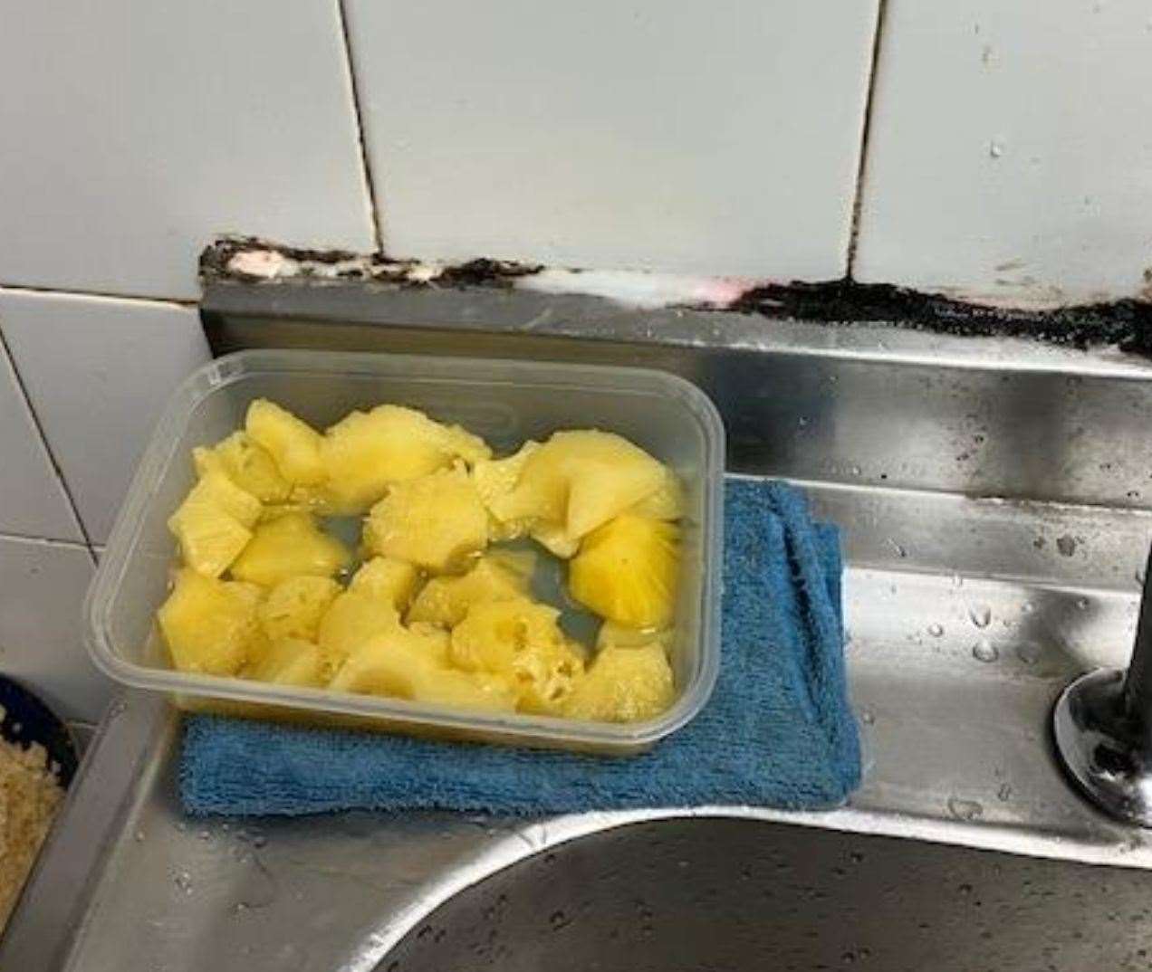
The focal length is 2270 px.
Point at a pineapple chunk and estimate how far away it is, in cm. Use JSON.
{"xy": [418, 677], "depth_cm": 60.3}
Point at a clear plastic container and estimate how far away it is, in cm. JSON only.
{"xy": [466, 405], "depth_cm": 67.5}
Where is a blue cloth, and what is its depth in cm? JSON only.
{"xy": [696, 764], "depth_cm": 61.2}
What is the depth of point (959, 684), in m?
0.66
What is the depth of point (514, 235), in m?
0.65
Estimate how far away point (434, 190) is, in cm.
64.6
